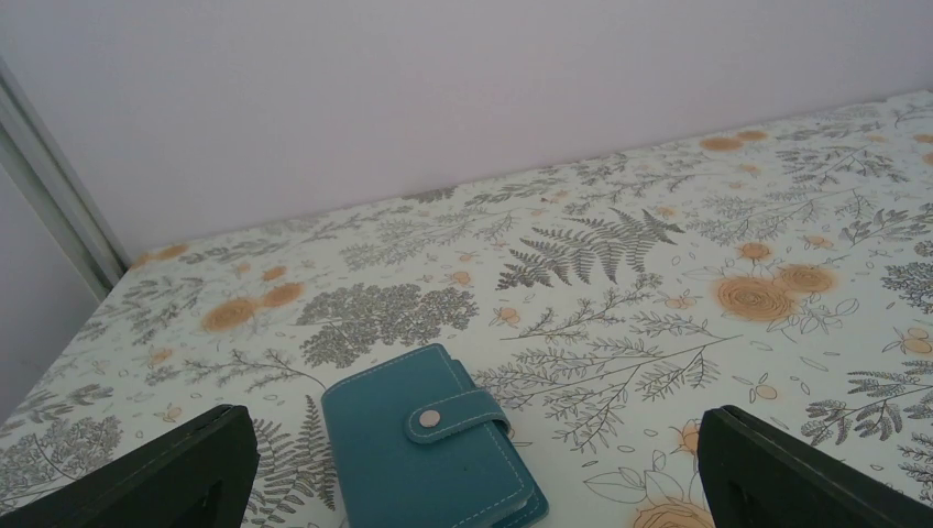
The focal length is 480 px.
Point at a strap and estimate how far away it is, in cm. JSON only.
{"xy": [472, 409], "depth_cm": 22.2}
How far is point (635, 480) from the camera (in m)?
0.21
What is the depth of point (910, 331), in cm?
25.4
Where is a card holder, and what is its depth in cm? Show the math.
Location: (435, 451)
Edges: (335, 468), (509, 429)
Size in the image = √((509 − 335)² + (468 − 429)²) = 178 px
Actual size ≈ 8.0 cm
Distance = focal length × actual size ÷ size in the image = 480 × 8.0 ÷ 178 = 21.6 cm
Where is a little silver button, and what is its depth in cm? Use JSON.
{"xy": [429, 418], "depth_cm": 22.0}
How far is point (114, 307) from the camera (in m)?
0.39
